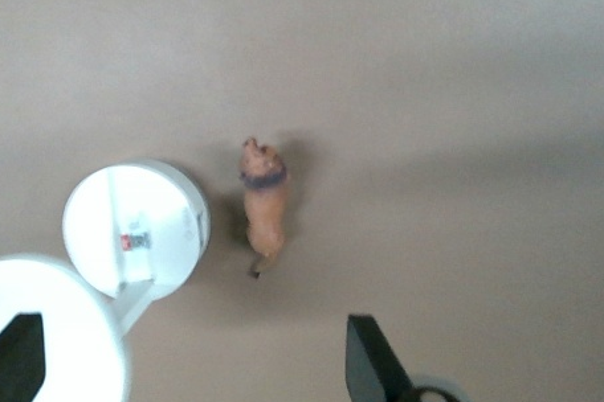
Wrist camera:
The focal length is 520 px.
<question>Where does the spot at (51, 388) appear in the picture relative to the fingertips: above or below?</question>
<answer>The spot at (51, 388) appears below the fingertips in the picture.</answer>
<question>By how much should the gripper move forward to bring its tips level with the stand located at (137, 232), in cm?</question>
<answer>Estimated 25.9 cm.</answer>
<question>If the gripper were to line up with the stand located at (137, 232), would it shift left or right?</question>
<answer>Easy: left.</answer>
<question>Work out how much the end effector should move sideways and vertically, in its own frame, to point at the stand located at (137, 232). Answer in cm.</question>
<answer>Go 6.5 cm to the left and 2.8 cm down.</answer>
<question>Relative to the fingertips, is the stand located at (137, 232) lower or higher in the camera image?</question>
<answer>In the camera image, the stand located at (137, 232) appears higher than the fingertips.</answer>
